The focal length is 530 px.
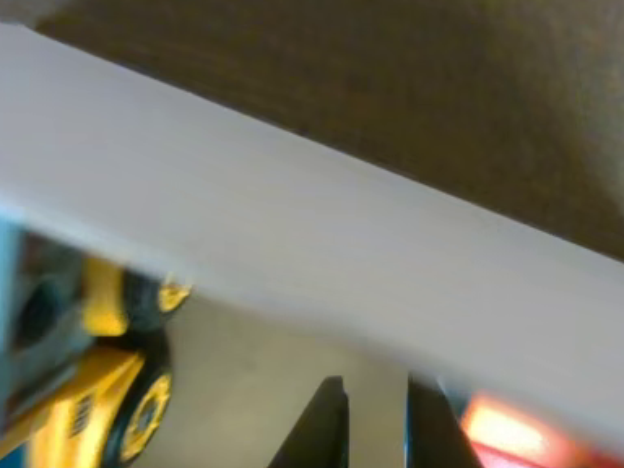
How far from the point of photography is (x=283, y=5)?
0.442ft

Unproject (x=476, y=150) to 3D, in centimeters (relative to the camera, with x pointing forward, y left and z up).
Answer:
(13.4, -4.3, 2.2)

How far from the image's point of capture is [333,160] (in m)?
0.137

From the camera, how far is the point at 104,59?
0.147 metres

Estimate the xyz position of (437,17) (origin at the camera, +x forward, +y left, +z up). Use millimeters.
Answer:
(128, -32, 55)

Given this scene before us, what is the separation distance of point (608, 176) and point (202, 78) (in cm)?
11.0

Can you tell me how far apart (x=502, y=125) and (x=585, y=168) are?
24mm

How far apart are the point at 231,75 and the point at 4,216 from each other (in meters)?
0.072

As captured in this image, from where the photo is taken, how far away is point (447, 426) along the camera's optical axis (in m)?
0.072

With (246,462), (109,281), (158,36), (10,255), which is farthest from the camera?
(246,462)

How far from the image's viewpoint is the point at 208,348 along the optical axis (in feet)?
0.523

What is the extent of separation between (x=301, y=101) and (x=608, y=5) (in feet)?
0.265

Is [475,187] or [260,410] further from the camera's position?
[260,410]

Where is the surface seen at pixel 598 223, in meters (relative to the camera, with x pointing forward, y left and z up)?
(0.133, -0.076, 0.003)

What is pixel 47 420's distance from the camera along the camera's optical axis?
4.40 inches

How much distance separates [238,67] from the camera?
0.140 m

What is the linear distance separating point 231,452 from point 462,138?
0.380ft

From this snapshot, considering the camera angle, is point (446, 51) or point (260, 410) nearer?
point (446, 51)

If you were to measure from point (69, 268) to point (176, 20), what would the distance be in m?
0.073

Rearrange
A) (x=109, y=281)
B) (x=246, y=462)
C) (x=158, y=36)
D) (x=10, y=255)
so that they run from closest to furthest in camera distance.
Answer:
(x=10, y=255) < (x=109, y=281) < (x=158, y=36) < (x=246, y=462)

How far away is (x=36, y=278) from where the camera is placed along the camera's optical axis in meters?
0.096

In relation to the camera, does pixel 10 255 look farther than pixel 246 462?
No

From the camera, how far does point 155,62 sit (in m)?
0.145
